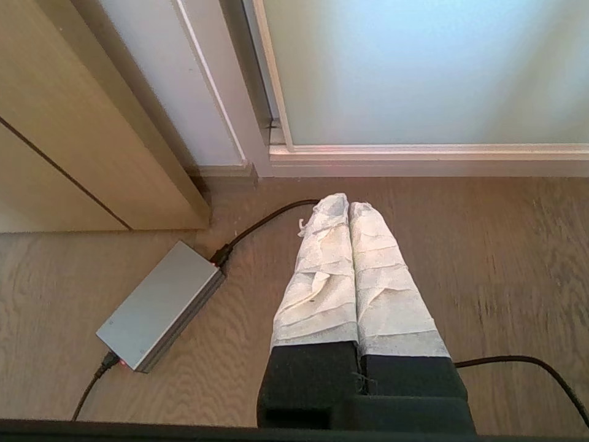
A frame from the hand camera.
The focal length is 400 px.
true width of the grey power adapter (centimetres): 10.7
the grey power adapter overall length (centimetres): 20.7
